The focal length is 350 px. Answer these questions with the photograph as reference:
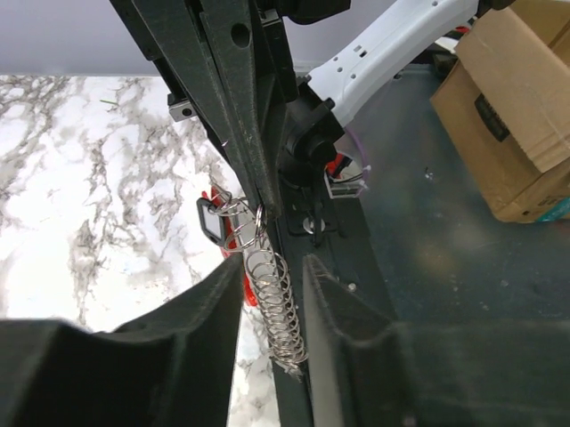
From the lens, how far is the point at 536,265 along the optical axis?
1.645 feet

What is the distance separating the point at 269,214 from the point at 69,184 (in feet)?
1.359

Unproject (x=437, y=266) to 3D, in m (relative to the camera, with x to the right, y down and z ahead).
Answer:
(0.206, 0.067, 0.476)

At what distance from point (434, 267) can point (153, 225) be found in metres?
0.379

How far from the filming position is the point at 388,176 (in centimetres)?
55.5

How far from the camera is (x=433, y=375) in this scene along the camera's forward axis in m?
0.030

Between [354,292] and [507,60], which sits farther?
[507,60]

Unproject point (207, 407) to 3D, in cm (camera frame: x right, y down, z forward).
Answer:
(-1.8, 4.2, 7.6)

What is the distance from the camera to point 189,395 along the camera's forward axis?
6.4cm

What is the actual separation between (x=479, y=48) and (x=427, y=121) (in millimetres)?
150

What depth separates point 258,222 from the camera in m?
0.167

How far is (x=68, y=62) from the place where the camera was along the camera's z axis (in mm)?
604

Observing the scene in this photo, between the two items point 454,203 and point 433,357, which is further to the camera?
point 454,203

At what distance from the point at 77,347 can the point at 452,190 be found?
0.600m

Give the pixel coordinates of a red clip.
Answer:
[233,241]

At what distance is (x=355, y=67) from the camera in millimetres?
386

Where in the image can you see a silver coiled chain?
(276, 302)

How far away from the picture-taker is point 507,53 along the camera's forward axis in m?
0.476

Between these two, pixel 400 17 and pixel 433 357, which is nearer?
pixel 433 357

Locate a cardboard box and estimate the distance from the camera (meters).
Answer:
[517,107], 0.455 meters
